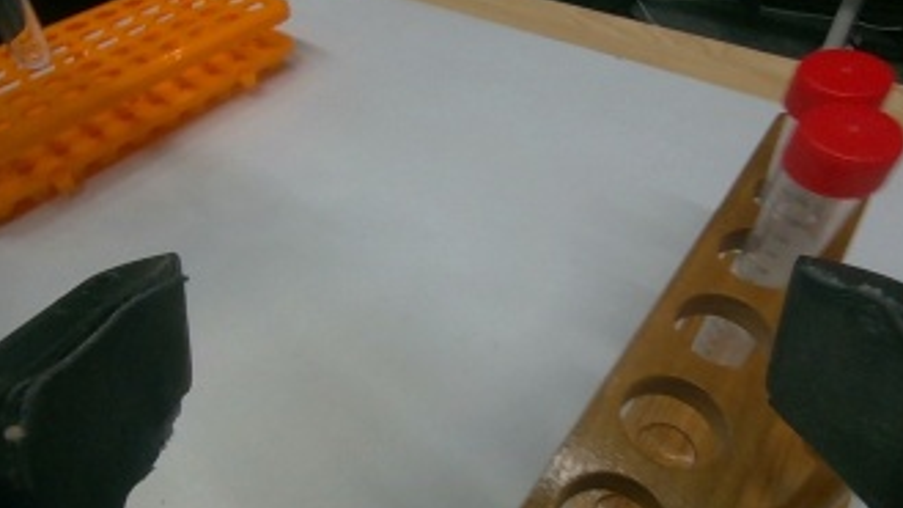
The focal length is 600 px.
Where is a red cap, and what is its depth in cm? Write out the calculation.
Location: (846, 141)
Edges: (822, 193), (865, 107)
Size in pixels = √((865 - 822)² + (193 - 107)²) = 96 px
Real size ≈ 2.1 cm
Depth = focal length · real size / size in pixels = 600 · 2.1 / 96 = 13.1 cm
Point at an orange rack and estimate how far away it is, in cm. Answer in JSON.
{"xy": [177, 45], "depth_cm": 38.4}
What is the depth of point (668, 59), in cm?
44.1
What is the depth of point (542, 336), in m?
0.253
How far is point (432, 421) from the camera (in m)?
0.230
